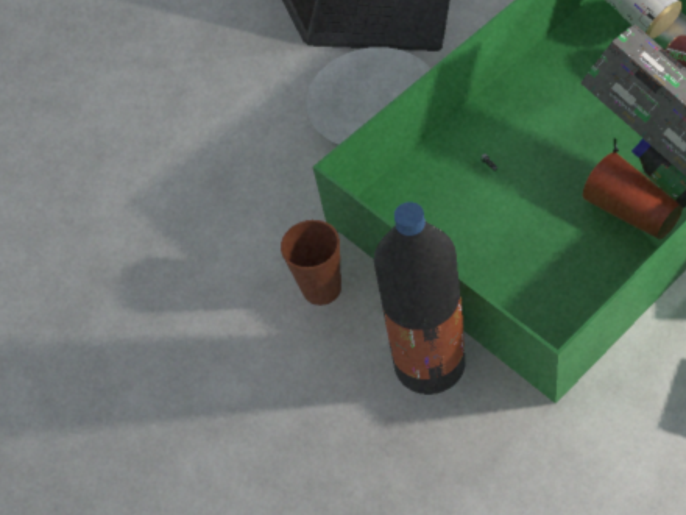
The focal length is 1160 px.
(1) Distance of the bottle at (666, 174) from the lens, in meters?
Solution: 1.40 meters.
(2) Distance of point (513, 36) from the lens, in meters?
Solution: 1.61 meters.
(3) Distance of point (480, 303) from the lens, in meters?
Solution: 1.33 meters.
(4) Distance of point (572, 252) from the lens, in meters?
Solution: 1.47 meters.
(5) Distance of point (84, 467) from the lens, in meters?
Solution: 1.40 meters.
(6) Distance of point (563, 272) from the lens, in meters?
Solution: 1.45 meters.
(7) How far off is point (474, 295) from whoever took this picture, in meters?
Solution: 1.33 meters.
